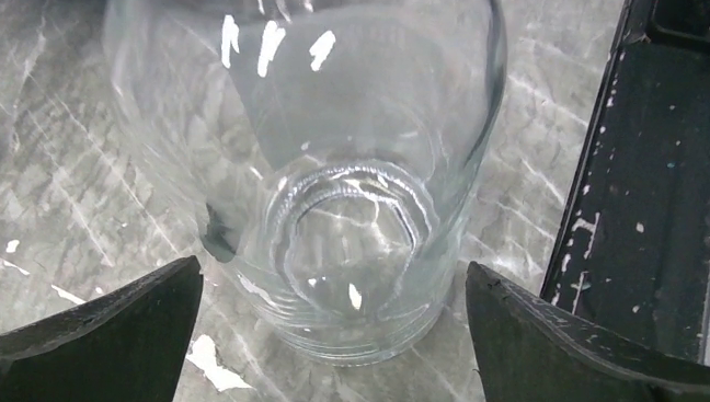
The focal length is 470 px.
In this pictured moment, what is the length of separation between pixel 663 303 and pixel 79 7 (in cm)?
40.9

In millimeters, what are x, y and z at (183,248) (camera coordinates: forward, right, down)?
(237, -87, 24)

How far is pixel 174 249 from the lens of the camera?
9.32 inches

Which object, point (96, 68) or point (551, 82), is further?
point (96, 68)

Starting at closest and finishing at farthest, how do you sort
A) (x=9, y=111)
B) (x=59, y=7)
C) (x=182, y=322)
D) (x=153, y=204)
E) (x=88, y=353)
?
(x=88, y=353), (x=182, y=322), (x=153, y=204), (x=9, y=111), (x=59, y=7)

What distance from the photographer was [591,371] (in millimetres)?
72

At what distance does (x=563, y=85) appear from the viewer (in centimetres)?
27.3

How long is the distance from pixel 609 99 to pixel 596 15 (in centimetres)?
7.0

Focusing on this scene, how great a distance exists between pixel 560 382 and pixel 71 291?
0.229 metres

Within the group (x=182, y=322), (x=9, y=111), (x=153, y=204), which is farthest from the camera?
(x=9, y=111)

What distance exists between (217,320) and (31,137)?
6.91 inches

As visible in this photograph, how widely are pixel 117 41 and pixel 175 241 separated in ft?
0.529

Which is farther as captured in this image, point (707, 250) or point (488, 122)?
point (488, 122)

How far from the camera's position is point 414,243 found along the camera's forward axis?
227 millimetres

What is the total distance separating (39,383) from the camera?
7.2 cm

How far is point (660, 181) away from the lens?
23.5 cm

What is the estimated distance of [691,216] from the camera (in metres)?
0.223

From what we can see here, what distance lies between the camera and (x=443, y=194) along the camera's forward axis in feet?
0.790

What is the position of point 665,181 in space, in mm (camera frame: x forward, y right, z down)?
(235, 154, -10)

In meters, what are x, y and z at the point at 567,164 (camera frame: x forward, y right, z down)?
(0.245, 0.110, -0.019)

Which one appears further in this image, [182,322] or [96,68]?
[96,68]

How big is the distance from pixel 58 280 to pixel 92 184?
57 mm

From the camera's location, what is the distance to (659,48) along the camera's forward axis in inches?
11.01
